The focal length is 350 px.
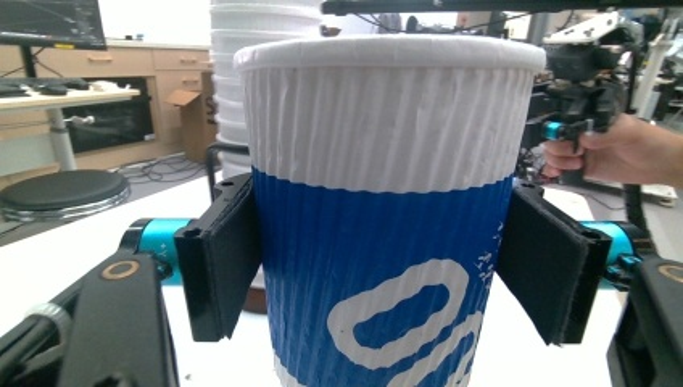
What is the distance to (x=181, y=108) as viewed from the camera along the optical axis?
2519mm

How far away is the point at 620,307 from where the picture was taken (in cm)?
29.4

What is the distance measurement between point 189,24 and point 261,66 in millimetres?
3603

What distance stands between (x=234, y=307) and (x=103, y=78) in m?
2.744

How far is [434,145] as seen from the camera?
6.0 centimetres

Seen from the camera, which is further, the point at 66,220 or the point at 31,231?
the point at 31,231

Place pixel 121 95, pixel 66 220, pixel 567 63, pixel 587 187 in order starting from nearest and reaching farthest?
pixel 567 63, pixel 66 220, pixel 121 95, pixel 587 187

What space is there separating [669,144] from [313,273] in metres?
0.425

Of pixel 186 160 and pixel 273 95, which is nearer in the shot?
pixel 273 95

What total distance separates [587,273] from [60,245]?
43.1cm

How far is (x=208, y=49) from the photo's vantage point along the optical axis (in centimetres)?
285.1

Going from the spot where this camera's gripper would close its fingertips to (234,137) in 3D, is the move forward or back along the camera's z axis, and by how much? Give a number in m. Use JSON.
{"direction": "forward", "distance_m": 0.125}

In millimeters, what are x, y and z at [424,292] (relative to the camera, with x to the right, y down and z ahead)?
(17, 20, 70)

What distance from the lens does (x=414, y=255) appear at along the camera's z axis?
6.8cm

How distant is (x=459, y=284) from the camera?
72 mm

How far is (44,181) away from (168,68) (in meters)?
1.828

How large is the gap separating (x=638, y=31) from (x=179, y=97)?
257.2 cm

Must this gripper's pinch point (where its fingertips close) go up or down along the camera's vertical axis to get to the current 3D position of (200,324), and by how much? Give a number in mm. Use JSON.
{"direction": "down", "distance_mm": 21}

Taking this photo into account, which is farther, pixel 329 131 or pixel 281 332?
pixel 281 332

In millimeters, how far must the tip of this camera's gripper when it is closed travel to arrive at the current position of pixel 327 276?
44

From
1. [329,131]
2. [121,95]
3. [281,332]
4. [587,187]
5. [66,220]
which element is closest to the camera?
[329,131]

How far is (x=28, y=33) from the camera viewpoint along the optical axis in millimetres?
1388

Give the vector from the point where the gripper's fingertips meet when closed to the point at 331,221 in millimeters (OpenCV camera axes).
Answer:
(-12, -2, -45)

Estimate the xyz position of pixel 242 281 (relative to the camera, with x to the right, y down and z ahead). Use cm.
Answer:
(-2.4, 2.1, 8.5)

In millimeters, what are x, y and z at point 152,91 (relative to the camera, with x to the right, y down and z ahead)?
(-1379, -743, 2530)

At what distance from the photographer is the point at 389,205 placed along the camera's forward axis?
65 mm

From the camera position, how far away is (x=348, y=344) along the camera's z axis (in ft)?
0.245
